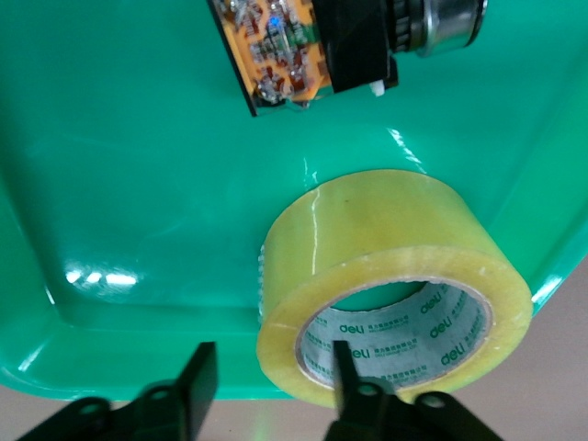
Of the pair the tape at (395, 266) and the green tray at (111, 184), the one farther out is the green tray.
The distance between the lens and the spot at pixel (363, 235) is 12.3 cm.
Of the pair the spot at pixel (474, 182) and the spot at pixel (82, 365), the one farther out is the spot at pixel (82, 365).
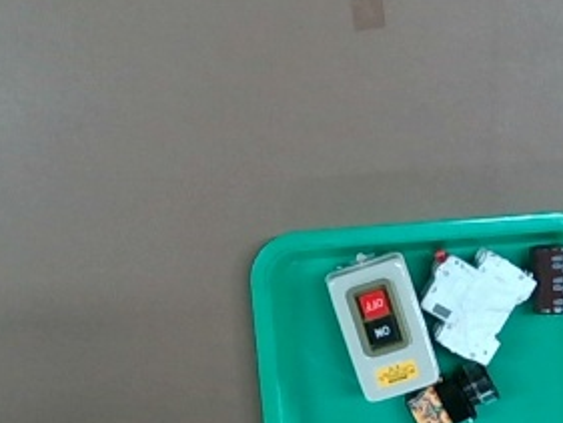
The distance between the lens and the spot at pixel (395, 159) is 59.0 cm.
